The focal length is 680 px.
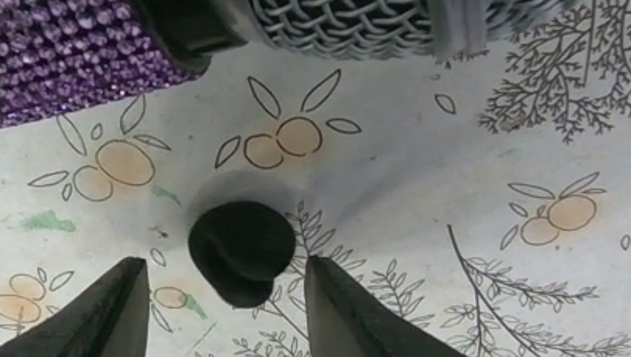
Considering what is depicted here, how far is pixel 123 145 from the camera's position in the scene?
0.135m

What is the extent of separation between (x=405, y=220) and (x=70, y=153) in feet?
0.240

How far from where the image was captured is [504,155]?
14.0cm

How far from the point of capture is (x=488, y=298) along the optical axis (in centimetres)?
16.7

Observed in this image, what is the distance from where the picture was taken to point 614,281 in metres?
0.164

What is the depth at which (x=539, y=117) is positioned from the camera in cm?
13.4

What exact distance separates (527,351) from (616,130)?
7.0 cm

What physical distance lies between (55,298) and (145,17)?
0.382 ft

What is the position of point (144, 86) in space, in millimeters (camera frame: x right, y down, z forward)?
(-21, -11, 81)

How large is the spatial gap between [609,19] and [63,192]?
0.365 feet

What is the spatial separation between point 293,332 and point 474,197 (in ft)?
0.197

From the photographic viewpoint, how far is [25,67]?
74mm

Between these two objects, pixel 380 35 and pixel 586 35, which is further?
pixel 586 35

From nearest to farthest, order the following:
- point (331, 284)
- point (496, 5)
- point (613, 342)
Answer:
point (496, 5)
point (331, 284)
point (613, 342)

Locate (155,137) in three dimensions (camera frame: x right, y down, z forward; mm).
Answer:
(-33, -8, 134)

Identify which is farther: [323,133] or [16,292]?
[16,292]

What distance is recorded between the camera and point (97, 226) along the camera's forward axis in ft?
0.490

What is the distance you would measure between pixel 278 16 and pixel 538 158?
0.085 meters

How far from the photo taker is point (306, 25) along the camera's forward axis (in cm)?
7.1

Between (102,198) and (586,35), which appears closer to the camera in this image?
(586,35)

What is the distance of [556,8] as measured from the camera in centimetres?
7.3

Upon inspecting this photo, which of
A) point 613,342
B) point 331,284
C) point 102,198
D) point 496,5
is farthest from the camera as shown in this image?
point 613,342

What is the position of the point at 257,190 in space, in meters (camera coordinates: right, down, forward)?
(-0.013, 0.003, 0.144)
